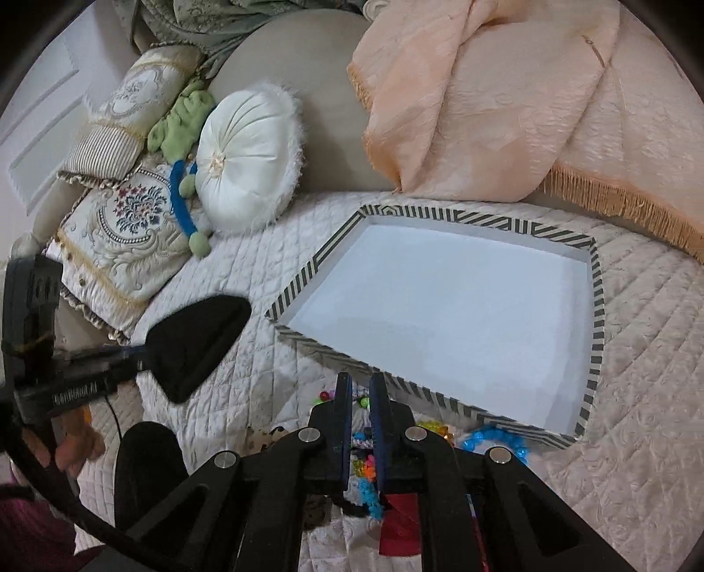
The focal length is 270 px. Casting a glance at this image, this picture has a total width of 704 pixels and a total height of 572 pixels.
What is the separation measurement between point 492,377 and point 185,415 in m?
0.36

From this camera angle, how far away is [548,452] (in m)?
0.15

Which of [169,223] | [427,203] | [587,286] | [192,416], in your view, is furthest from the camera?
[169,223]

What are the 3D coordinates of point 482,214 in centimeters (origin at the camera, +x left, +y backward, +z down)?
(-15.5, -28.7, -11.8)

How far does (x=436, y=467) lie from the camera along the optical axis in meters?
0.06

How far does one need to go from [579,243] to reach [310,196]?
56.9cm

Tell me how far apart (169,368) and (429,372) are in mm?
217

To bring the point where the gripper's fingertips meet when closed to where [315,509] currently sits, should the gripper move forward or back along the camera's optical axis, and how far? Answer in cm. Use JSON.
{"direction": "forward", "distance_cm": 3.1}

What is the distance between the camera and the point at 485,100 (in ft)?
0.83

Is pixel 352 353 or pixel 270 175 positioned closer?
pixel 352 353

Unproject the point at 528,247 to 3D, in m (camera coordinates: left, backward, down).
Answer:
(-0.209, -0.271, -0.079)

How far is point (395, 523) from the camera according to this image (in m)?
0.14

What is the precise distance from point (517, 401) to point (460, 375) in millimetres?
56

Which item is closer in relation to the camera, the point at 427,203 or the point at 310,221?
the point at 427,203

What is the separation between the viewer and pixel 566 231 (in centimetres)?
22.6

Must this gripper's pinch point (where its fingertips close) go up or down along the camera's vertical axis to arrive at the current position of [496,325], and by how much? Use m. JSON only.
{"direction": "up", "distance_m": 0.024}

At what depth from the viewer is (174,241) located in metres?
0.61

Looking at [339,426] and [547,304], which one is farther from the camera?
[547,304]

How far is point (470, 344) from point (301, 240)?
13.73 inches

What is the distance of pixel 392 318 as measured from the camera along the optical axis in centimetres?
28.0

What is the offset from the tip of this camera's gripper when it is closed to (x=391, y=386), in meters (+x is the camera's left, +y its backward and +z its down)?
(-0.032, -0.102, 0.029)

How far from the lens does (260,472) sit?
2.46 inches

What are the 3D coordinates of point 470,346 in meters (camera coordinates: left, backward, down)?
(-0.105, -0.229, 0.031)

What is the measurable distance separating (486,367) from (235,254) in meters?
0.52

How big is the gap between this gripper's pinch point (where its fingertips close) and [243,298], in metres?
0.12

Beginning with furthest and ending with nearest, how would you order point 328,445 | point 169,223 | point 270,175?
point 169,223
point 270,175
point 328,445

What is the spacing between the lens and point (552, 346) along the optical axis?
0.20 metres
